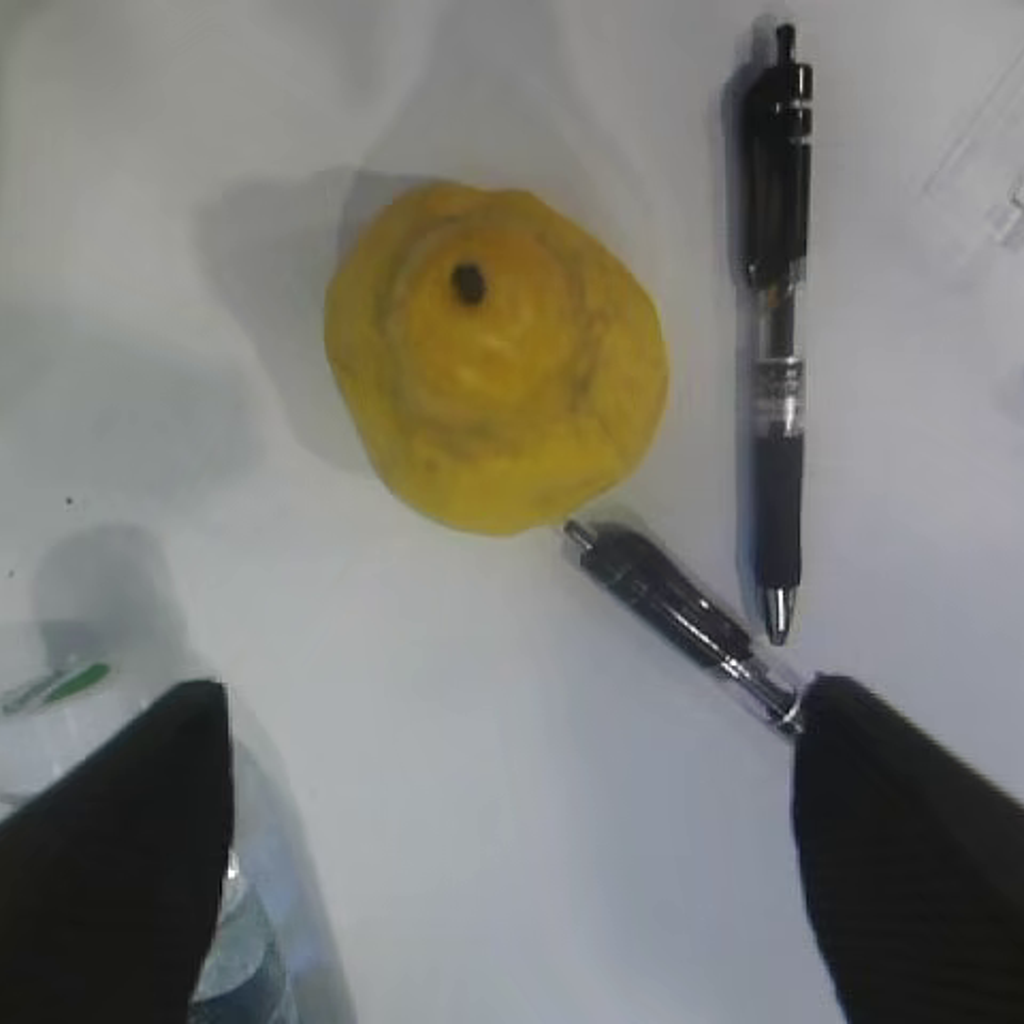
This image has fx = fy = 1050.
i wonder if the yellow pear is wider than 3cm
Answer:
yes
